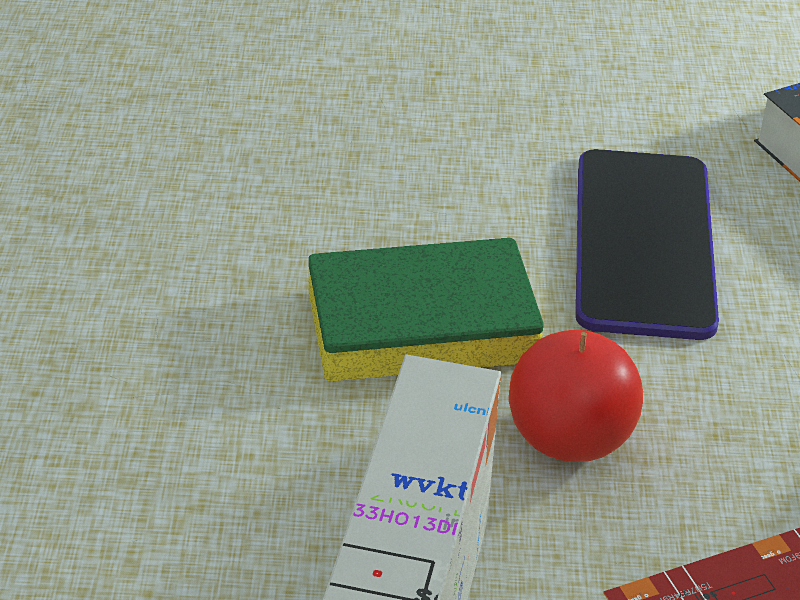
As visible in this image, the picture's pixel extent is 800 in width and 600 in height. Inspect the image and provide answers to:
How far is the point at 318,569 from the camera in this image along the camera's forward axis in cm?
72.0

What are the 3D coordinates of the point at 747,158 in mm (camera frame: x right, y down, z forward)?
(200, -81, 955)

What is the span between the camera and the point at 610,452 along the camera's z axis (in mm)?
758

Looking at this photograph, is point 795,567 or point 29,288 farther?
point 29,288

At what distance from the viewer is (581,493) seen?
2.485 ft

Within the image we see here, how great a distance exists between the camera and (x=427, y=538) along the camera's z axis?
0.611 metres

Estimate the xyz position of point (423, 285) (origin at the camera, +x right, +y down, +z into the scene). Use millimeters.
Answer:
(12, -7, 824)

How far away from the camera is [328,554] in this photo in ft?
2.383

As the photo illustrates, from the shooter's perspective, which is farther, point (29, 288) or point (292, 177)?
point (292, 177)

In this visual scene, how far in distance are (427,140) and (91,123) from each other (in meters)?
0.195

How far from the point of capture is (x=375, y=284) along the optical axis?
82.3 centimetres

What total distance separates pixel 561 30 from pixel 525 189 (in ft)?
0.556

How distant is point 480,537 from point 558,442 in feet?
0.190

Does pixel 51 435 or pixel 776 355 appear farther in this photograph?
pixel 776 355

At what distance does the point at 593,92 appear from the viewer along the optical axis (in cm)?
100.2

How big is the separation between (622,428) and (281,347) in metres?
0.181

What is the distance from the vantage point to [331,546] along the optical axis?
0.730 metres
